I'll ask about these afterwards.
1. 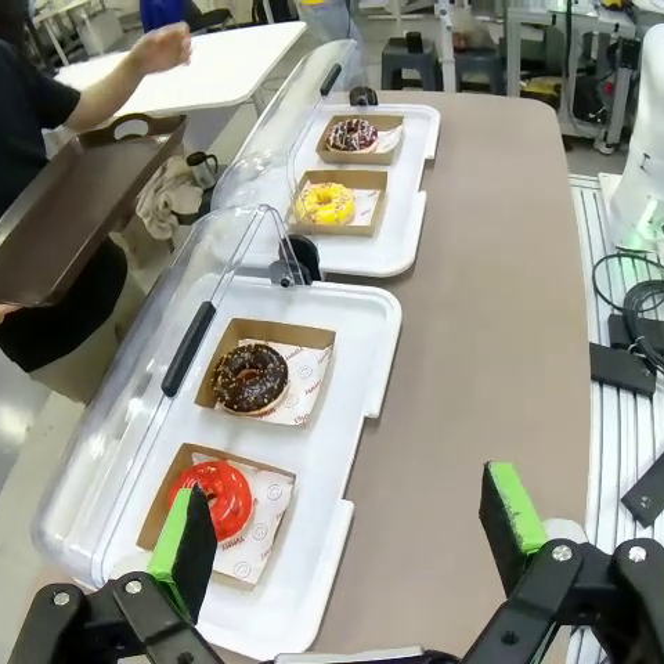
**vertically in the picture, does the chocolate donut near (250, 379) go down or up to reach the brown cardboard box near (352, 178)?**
up

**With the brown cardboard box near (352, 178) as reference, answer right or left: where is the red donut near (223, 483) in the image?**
left

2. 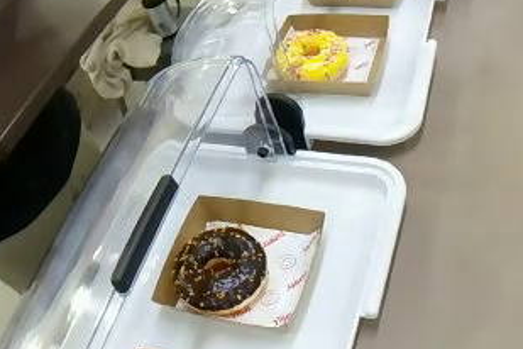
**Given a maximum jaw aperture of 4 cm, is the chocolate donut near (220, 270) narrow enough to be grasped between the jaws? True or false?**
False.

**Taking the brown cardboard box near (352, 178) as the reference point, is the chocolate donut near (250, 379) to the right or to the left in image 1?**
left

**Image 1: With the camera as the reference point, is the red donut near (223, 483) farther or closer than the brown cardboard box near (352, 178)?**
closer

